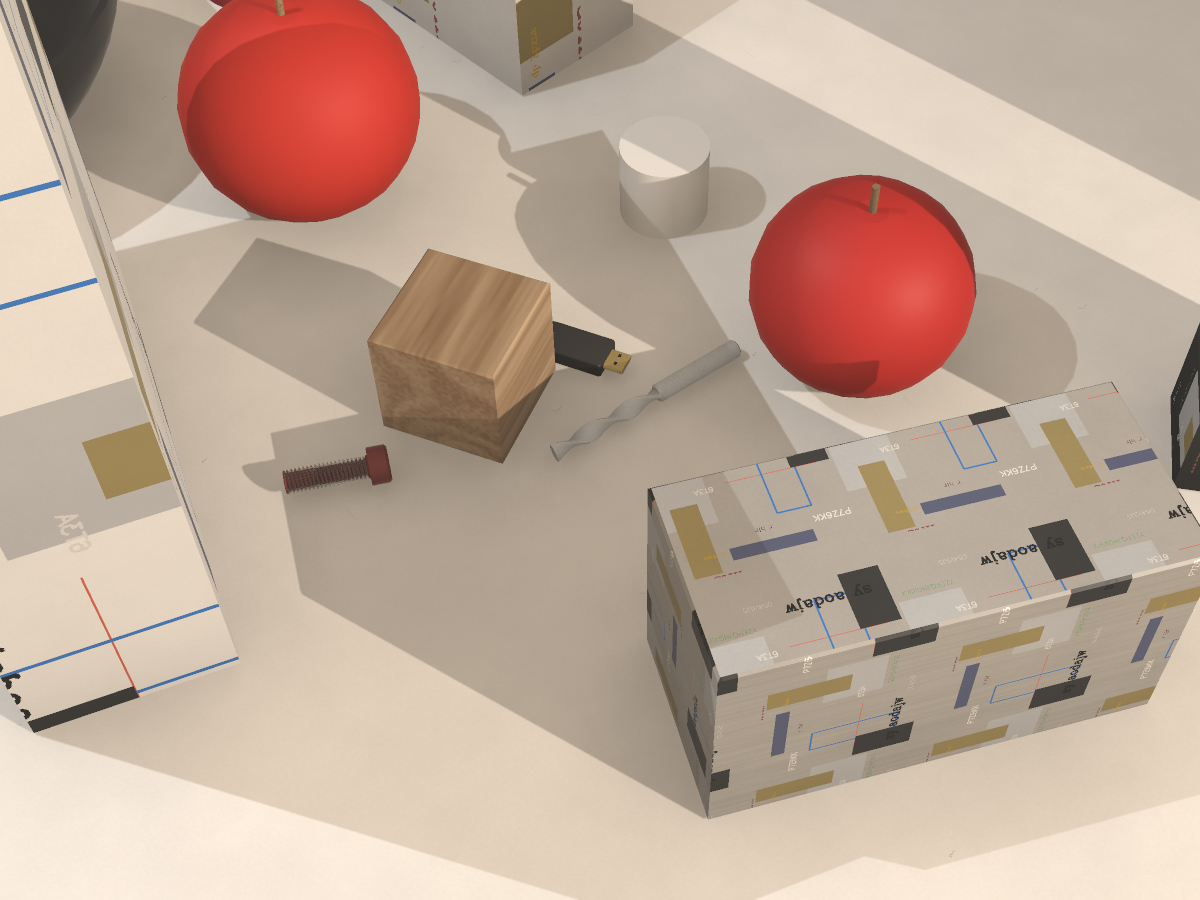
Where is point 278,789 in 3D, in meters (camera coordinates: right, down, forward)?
(-0.090, 0.095, 0.460)

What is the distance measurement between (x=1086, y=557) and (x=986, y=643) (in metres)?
0.033

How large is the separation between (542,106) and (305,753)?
284 millimetres

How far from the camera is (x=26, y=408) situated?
377 mm

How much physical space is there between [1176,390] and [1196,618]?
0.082 metres

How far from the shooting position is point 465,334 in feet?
1.661

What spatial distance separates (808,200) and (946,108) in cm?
14.6

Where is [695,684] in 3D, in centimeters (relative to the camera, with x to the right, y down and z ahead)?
(2.5, 6.0, 42.3)

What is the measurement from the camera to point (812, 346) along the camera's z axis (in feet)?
1.660

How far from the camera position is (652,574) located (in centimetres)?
45.1

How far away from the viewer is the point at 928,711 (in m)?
0.435

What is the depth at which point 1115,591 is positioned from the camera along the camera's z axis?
411 mm

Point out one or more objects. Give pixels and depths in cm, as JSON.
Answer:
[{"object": "cylinder", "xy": [664, 177], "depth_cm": 56.7}, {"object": "plug", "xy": [587, 351], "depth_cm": 55.0}]

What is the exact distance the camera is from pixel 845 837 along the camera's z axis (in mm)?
448

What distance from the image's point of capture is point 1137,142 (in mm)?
617

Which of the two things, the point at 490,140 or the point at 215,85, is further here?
the point at 490,140

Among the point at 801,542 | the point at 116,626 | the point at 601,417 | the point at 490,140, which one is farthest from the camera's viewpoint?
the point at 490,140
